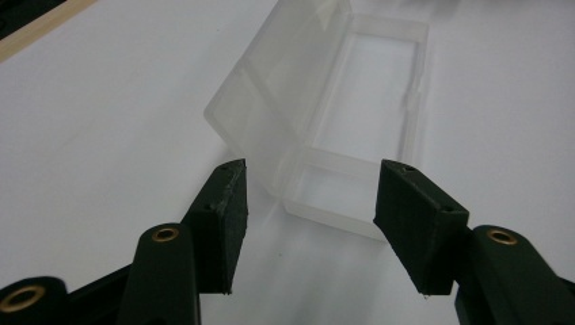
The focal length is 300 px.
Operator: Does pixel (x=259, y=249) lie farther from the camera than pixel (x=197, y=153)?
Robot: No
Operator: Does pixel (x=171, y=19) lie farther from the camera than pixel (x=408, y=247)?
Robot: Yes
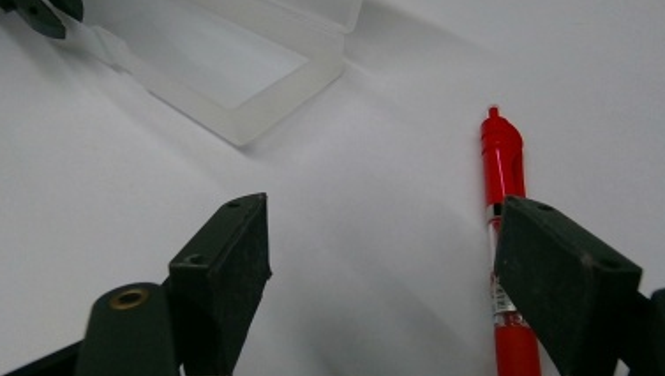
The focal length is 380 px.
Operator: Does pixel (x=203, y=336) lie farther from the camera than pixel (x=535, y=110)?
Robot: No
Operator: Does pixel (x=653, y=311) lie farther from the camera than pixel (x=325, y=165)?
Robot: No
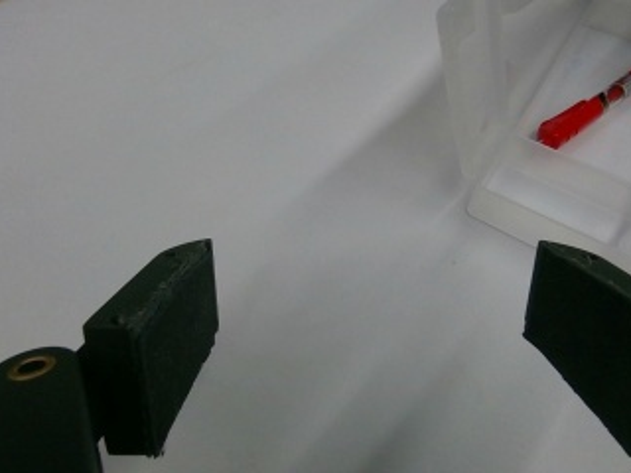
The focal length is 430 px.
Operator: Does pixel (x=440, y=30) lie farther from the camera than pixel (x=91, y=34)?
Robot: No
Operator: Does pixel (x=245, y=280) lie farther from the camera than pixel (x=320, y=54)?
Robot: No
